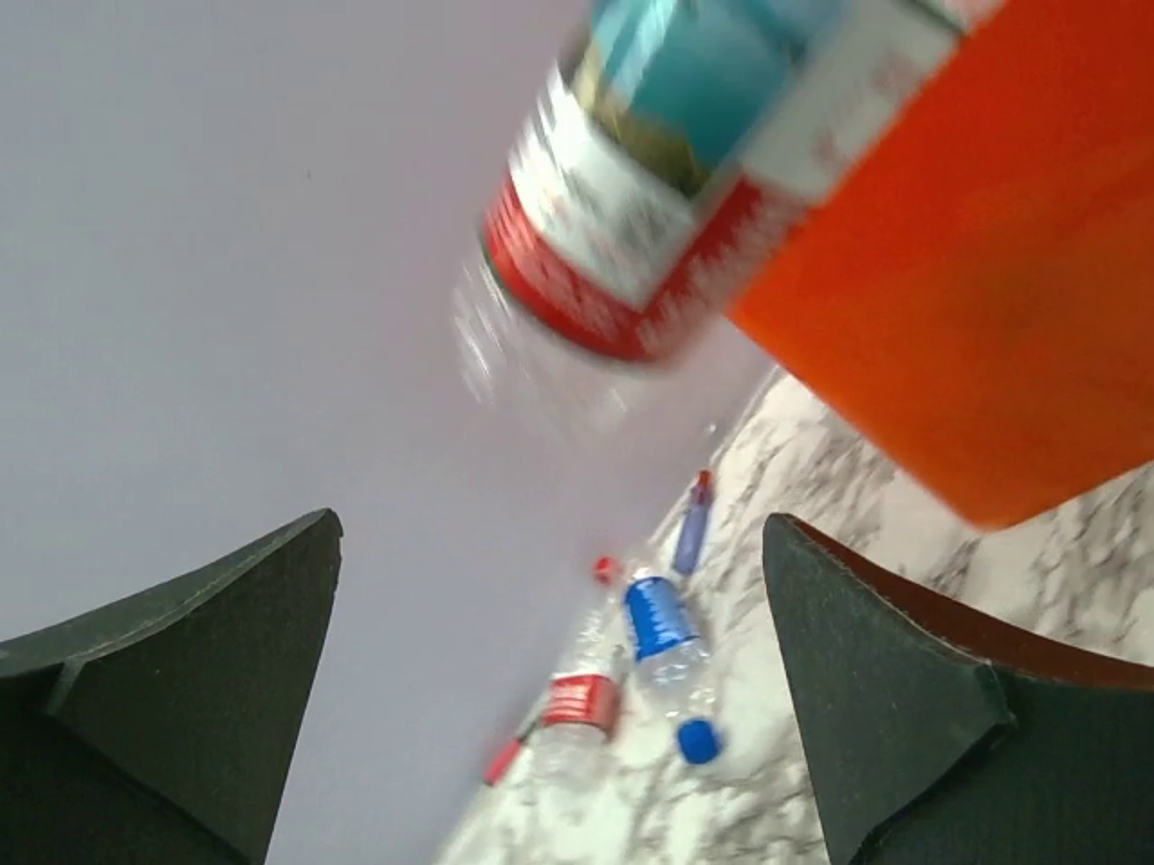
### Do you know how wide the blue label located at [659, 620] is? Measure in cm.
about 4.7 cm

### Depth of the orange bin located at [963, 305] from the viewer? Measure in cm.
about 36.0 cm

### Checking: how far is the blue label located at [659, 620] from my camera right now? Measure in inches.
about 24.3 in

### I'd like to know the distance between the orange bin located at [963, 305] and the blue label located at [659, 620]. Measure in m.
about 0.366 m

